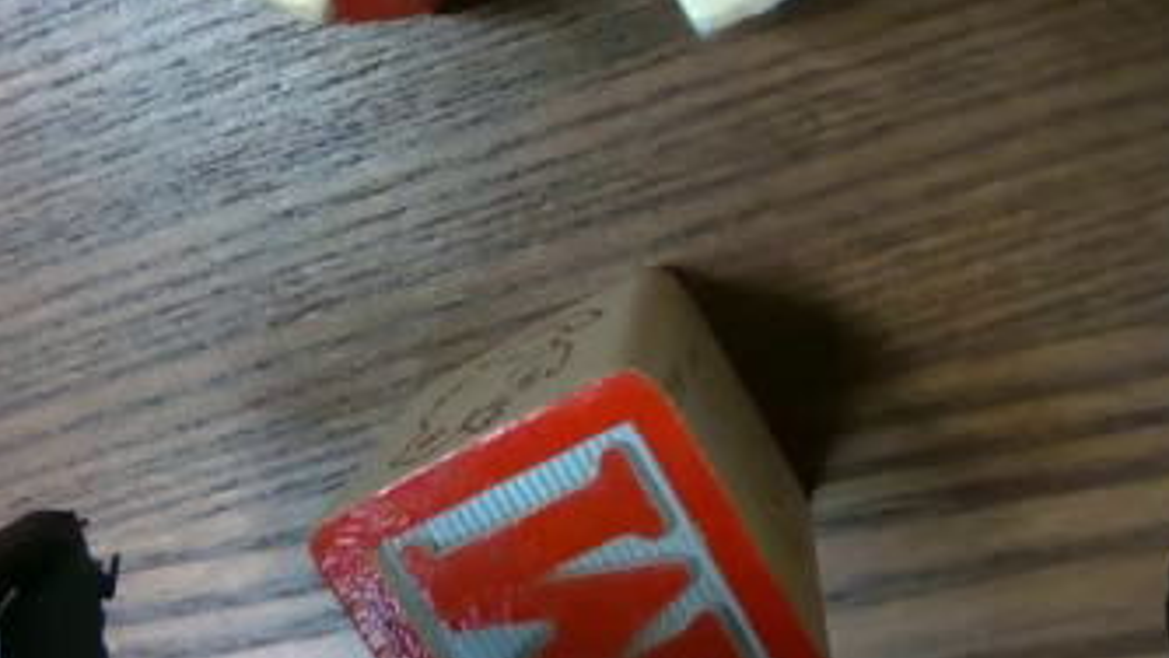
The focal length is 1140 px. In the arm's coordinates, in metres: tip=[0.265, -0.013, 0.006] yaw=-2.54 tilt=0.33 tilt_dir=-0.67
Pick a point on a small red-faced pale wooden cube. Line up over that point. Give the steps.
Small red-faced pale wooden cube: at (568, 530)
Spot straight below the gripper: (648, 573)
Gap right in the image ≈ -0.004 m
Gap up in the image ≈ 0.010 m
Image right, in the arm's axes = (cos(yaw), sin(yaw)) = (cos(-2.54), sin(-2.54)) = (-0.824, -0.566)
Image up, in the arm's axes = (-sin(yaw), cos(yaw)) = (0.566, -0.824)
Move = gap right × image right + gap up × image up = -0.004 × (-0.824, -0.566) + 0.010 × (0.566, -0.824) = (0.009, -0.006) m
Target = tip + move = (0.265, -0.013) + (0.009, -0.006) = (0.274, -0.019) m
Length of the move = √(0.009² + (-0.006)²) = 0.011 m
Lined up to begin with (within 0.02 m)? 0.011 < 0.02, so yes
